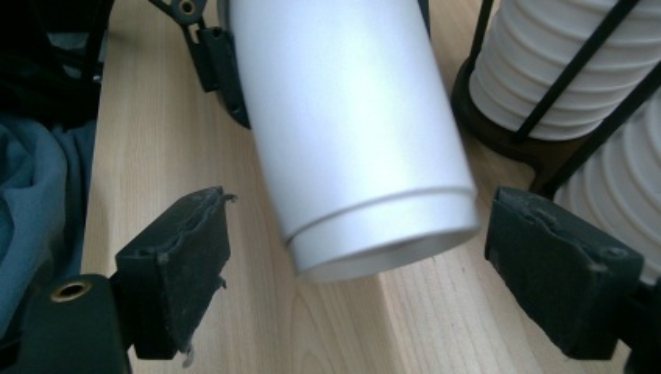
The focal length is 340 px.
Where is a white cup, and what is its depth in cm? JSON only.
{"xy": [360, 151], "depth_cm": 9.1}
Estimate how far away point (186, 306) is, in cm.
7.2
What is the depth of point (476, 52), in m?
0.225
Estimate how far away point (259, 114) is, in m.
0.107
